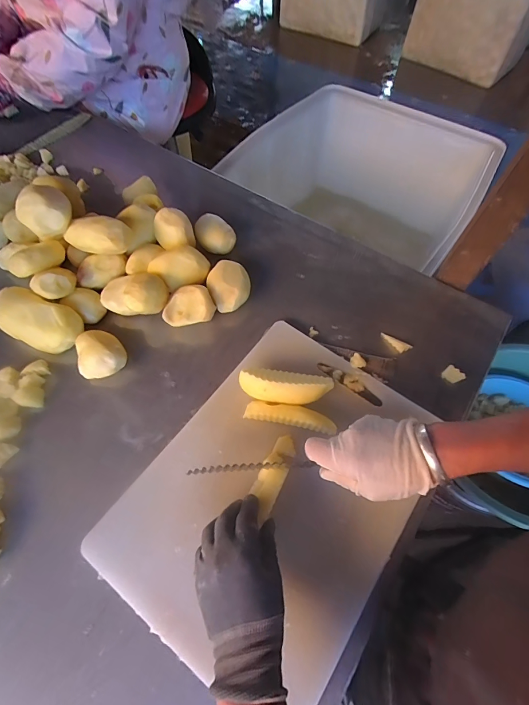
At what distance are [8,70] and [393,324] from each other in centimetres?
95.3

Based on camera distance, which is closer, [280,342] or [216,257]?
[280,342]

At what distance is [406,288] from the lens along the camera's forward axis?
58.8 centimetres

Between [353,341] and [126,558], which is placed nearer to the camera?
[126,558]

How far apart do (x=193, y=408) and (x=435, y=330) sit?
1.252 ft

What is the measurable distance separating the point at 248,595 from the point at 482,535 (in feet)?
1.082

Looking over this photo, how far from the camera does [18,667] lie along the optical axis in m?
0.335

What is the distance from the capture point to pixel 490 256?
0.526 metres

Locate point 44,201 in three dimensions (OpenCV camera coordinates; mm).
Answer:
(-312, -215, 492)

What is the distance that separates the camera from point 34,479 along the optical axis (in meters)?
0.430

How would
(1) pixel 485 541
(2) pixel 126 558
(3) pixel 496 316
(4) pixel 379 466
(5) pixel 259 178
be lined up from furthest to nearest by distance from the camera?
1. (5) pixel 259 178
2. (3) pixel 496 316
3. (1) pixel 485 541
4. (2) pixel 126 558
5. (4) pixel 379 466

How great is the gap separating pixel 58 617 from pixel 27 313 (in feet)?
1.210

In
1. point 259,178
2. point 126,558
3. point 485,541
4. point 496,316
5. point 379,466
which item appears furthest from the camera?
point 259,178

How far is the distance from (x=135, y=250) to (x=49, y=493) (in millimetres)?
365

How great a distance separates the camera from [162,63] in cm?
88.8

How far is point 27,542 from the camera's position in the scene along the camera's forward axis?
1.294ft

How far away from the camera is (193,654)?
334 mm

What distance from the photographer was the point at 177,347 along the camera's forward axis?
0.516 m

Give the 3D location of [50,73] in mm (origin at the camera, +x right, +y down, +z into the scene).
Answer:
(-460, -598, 743)

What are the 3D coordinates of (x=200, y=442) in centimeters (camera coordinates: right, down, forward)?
(-8.1, 11.2, 43.5)

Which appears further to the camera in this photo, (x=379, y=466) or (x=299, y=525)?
(x=299, y=525)

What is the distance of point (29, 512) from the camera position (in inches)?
16.20
